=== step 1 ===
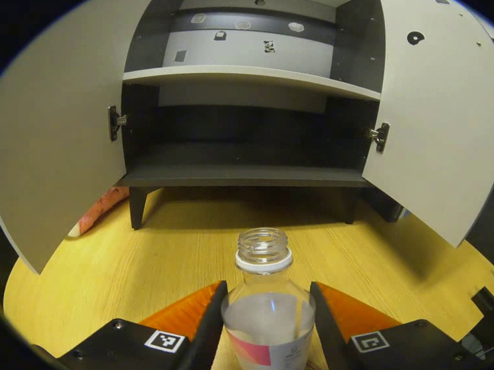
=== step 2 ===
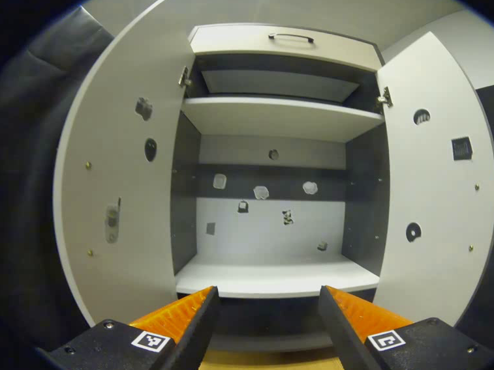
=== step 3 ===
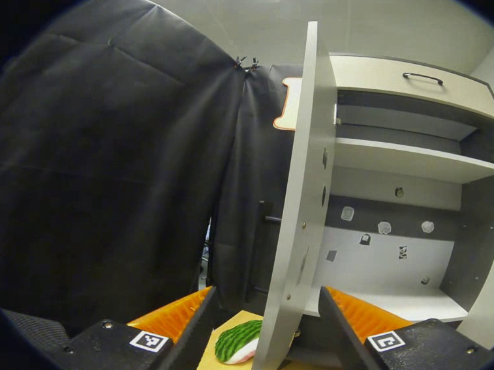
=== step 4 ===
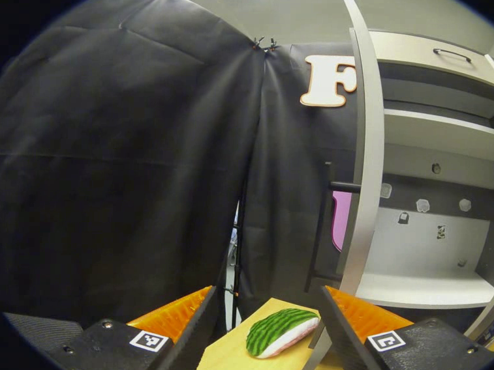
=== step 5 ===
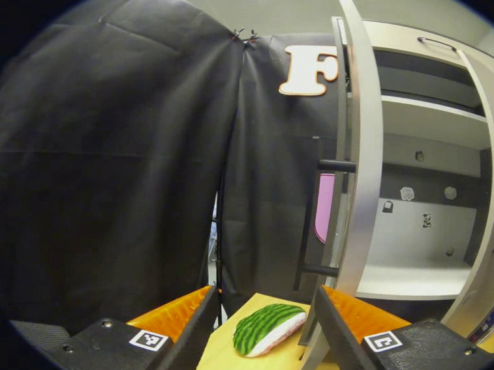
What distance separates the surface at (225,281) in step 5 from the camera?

roughly 29 inches

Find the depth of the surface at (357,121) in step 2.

roughly 17 inches

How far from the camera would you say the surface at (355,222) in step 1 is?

roughly 15 inches

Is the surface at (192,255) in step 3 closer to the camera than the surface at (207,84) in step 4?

no

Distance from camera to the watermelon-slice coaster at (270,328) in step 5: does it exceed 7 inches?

yes

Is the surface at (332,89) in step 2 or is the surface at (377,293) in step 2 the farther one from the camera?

the surface at (332,89) in step 2

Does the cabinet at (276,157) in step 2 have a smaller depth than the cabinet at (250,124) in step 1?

no

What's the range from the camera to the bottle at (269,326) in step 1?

roughly 4 inches

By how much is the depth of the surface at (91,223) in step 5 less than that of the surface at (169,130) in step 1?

8 inches

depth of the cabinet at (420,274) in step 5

roughly 13 inches

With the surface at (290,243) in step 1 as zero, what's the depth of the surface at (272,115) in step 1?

roughly 7 inches

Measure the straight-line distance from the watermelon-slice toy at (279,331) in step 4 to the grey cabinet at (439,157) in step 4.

roughly 29 inches

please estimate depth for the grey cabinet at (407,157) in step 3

roughly 15 inches

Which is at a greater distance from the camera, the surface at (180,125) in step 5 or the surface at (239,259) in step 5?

the surface at (239,259) in step 5

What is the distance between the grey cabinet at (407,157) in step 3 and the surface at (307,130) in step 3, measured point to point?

roughly 16 inches

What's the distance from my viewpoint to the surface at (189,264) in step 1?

roughly 11 inches

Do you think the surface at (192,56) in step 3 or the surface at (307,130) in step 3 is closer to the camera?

the surface at (307,130) in step 3

